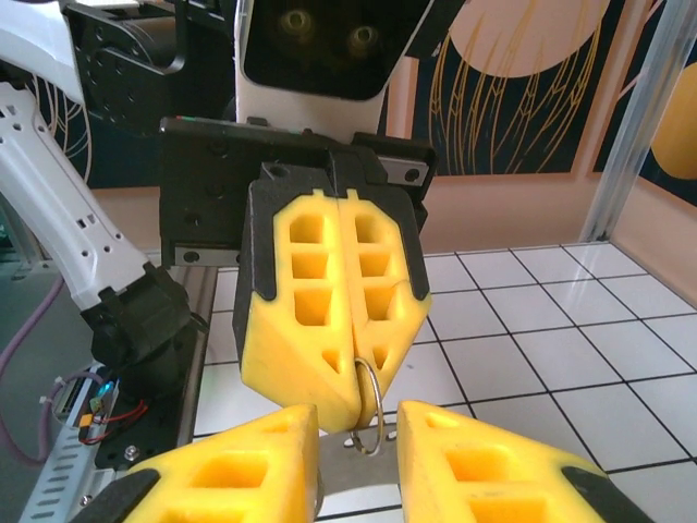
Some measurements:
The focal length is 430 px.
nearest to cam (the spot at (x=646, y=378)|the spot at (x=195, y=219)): the spot at (x=195, y=219)
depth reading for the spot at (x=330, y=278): 11.6 centimeters
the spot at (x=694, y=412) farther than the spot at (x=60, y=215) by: 11.3 centimeters
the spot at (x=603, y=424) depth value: 46.2 centimeters
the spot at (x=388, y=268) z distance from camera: 12.6 centimeters
